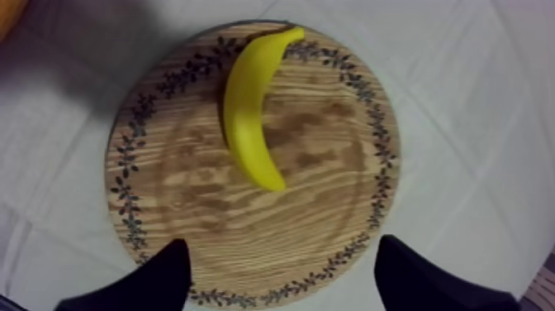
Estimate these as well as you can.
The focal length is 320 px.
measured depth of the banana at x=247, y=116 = 27.3 cm
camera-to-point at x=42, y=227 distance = 26.4 cm
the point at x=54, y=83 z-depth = 23.5 cm
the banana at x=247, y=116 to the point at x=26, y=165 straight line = 22.8 cm
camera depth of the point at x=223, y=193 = 31.0 cm
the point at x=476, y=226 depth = 48.5 cm
